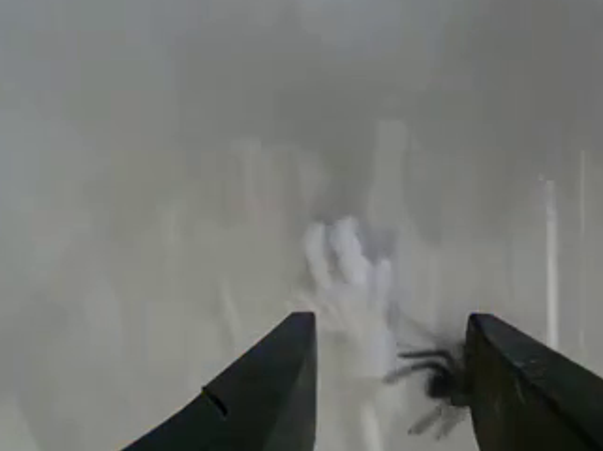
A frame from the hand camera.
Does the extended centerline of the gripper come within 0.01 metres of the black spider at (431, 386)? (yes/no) No
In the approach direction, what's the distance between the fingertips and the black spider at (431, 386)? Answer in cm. About 3.0 centimetres.
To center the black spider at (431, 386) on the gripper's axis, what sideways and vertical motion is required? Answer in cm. 0.9 centimetres right, 2.8 centimetres down.
